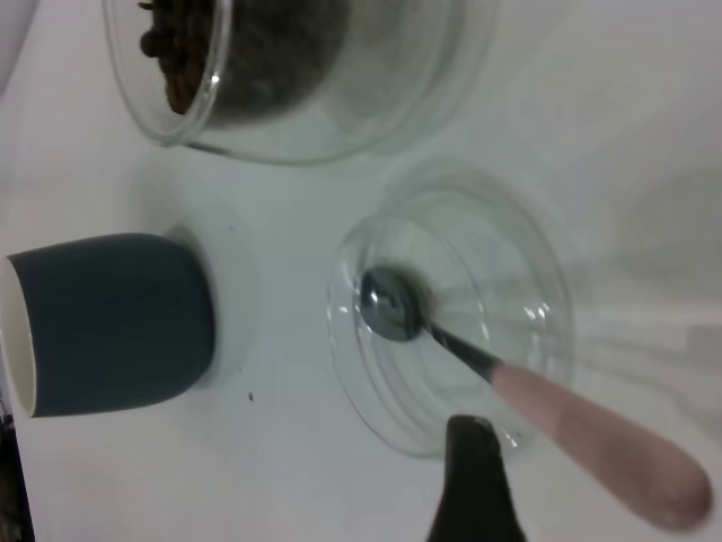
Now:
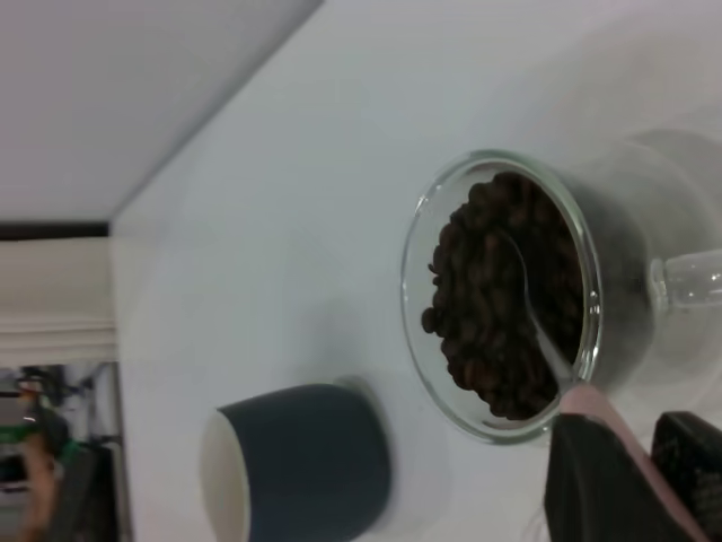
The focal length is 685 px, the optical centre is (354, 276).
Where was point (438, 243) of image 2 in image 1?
out of view
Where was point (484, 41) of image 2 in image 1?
out of view
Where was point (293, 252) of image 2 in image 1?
[114, 117]
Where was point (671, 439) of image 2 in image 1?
on the gripper
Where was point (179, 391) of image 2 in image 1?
hidden
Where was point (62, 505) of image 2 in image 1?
out of view
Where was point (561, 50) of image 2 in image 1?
out of view
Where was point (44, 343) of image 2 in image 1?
out of view
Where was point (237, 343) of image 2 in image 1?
hidden
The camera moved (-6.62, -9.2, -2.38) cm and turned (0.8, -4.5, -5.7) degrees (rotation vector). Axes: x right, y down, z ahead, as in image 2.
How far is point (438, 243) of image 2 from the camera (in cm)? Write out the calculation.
Match in image 1: out of view, so can't triangulate
Estimated depth ~ 23.4 cm
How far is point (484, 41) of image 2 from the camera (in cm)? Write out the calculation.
Match in image 1: out of view, so can't triangulate
Estimated depth ~ 31.3 cm
